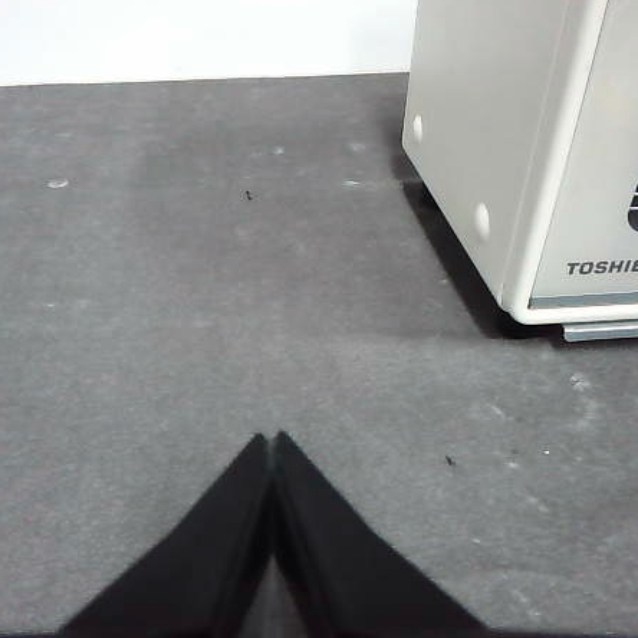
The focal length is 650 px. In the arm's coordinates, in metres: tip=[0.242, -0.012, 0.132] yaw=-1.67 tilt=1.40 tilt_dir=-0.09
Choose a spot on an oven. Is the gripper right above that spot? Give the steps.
Oven: pixel (563, 135)
Spot straight below the gripper: below the image
Error right in the image ≈ 0.112 m
Error up in the image ≈ 0.158 m
Image right, in the arm's axes = (cos(yaw), sin(yaw)) = (cos(-1.67), sin(-1.67)) = (-0.099, -0.995)
Image up, in the arm's axes = (-sin(yaw), cos(yaw)) = (0.995, -0.099)
Move = error right × image right + error up × image up = 0.112 × (-0.099, -0.995) + 0.158 × (0.995, -0.099) = (0.146, -0.127) m
New position = tip + move = (0.242, -0.012) + (0.146, -0.127) = (0.388, -0.139) m
Distance to move = √(0.146² + (-0.127)²) = 0.194 m
Lined up (within 0.02 m)? 0.194 ≥ 0.02, so no
